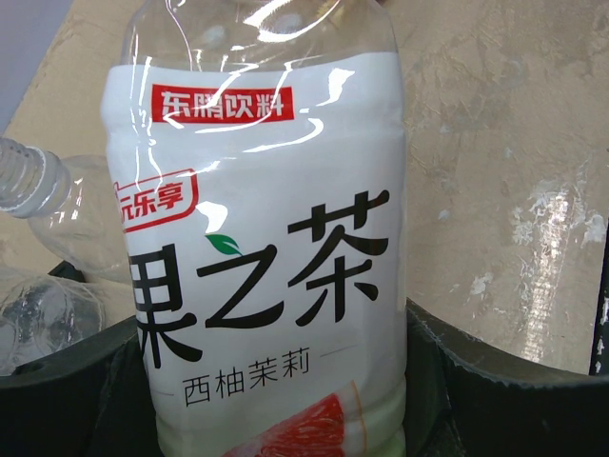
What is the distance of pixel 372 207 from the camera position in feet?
0.25

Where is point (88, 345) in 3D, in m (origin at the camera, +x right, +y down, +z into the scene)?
(-0.053, 0.027, 0.087)

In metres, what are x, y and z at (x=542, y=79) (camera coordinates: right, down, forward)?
(0.189, -0.124, 0.298)

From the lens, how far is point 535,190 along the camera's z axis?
0.28 m

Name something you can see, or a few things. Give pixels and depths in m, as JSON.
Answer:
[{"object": "labelled bottle", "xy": [257, 57], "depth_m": 0.072}]

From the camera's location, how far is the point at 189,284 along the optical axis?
7.5 centimetres

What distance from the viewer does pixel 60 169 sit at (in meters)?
0.16

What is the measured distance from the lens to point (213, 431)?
0.272 feet

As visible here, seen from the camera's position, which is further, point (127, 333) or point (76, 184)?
point (76, 184)

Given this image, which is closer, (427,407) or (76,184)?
(427,407)

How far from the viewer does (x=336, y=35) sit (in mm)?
73

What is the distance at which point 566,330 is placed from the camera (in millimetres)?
243

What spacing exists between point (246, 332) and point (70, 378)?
1.28 inches

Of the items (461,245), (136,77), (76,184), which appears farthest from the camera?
(461,245)

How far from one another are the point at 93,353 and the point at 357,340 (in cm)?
5.8

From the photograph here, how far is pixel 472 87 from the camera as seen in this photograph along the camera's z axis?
315 mm

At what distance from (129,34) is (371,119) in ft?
0.17

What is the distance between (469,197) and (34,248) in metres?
0.46
